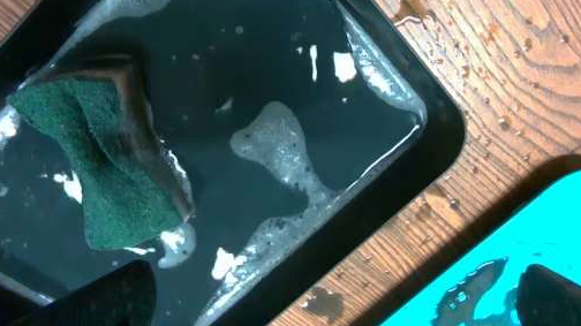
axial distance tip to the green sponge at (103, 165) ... 9 centimetres.
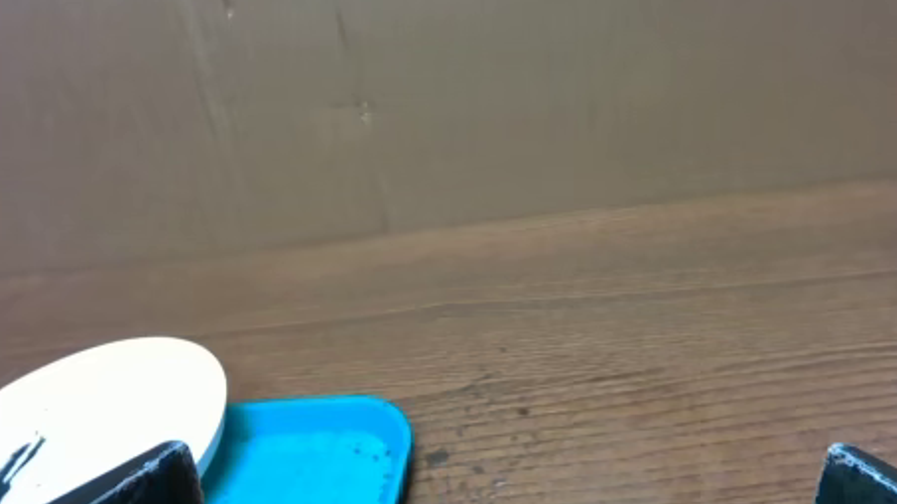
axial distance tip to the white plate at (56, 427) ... 24 centimetres.
